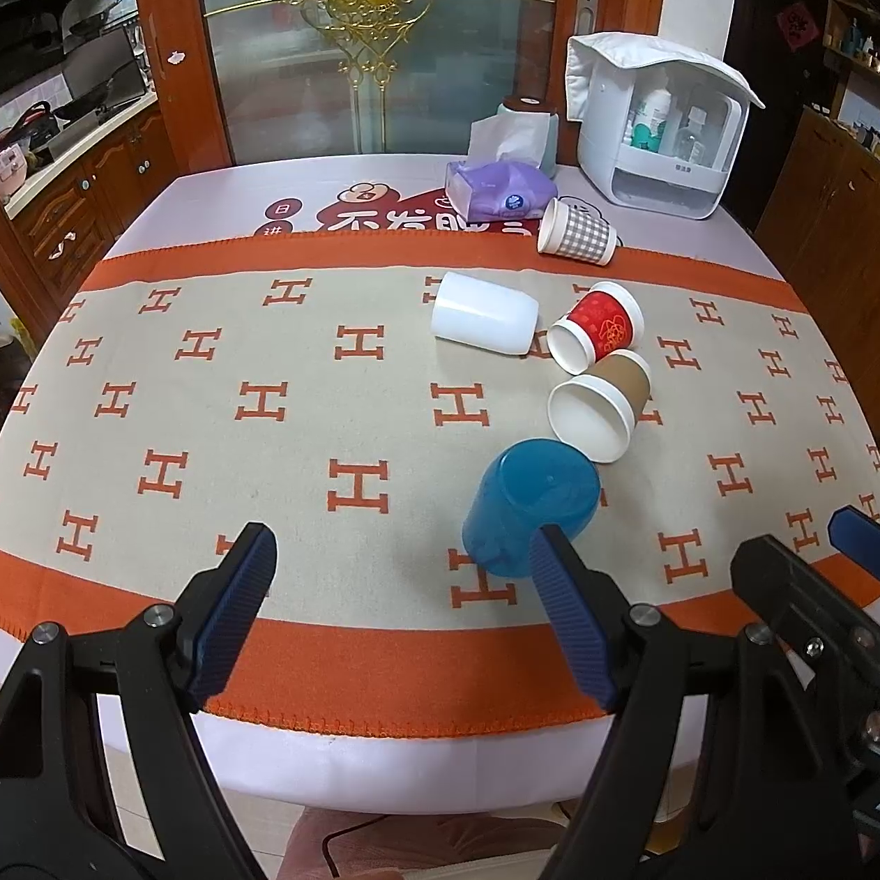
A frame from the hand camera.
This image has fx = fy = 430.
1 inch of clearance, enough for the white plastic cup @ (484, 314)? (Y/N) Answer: N.
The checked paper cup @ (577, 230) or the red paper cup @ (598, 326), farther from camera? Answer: When the checked paper cup @ (577, 230) and the red paper cup @ (598, 326) are compared by camera distance, the farther is the checked paper cup.
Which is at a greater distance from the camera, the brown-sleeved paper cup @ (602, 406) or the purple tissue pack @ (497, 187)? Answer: Out of the brown-sleeved paper cup @ (602, 406) and the purple tissue pack @ (497, 187), the one further from the camera is the purple tissue pack.
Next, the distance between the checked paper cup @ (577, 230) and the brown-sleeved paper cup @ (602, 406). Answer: The distance separating the checked paper cup @ (577, 230) and the brown-sleeved paper cup @ (602, 406) is roughly 10.5 inches.
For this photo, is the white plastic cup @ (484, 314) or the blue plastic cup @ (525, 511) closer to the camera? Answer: Of the white plastic cup @ (484, 314) and the blue plastic cup @ (525, 511), the lower depth value goes to the blue plastic cup.
